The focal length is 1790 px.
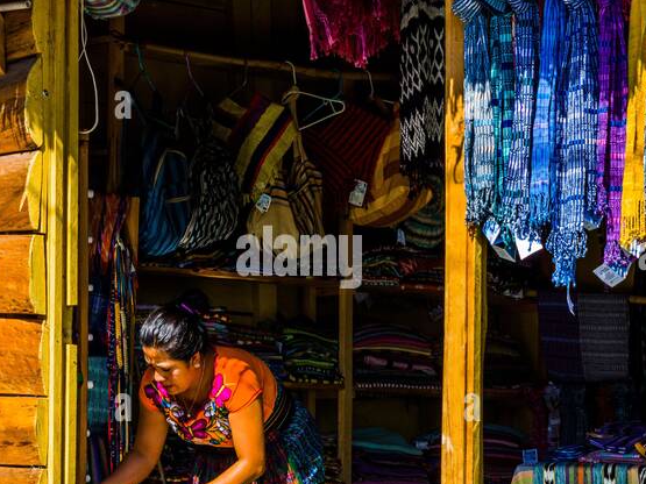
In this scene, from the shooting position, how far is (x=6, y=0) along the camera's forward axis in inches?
290

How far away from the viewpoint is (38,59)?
7.21m

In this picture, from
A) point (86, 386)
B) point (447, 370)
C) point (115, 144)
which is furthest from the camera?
point (115, 144)

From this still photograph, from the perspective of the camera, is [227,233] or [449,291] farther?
[227,233]

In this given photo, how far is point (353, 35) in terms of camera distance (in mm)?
7428

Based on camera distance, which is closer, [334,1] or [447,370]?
[447,370]

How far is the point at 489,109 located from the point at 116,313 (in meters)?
2.68

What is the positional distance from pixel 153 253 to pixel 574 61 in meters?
3.00

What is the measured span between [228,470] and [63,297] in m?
0.97

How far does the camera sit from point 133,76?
9176mm

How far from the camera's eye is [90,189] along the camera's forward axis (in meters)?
8.67

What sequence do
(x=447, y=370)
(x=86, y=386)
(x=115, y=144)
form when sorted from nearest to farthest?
(x=447, y=370) → (x=86, y=386) → (x=115, y=144)

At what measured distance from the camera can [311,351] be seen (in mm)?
9446

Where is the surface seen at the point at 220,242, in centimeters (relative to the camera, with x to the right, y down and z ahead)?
(-51, 0, 895)

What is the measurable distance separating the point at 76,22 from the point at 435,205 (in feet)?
10.5

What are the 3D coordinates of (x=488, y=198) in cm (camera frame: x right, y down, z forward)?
(57, -15, 624)

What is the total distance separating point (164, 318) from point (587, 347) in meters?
3.27

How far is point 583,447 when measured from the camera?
790 cm

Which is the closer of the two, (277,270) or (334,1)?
(334,1)

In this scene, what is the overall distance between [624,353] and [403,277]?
126 centimetres

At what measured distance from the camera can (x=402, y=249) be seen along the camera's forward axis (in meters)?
9.81

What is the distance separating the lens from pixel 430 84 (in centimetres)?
726

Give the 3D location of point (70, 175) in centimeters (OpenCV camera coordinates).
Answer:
(-101, -27, 717)
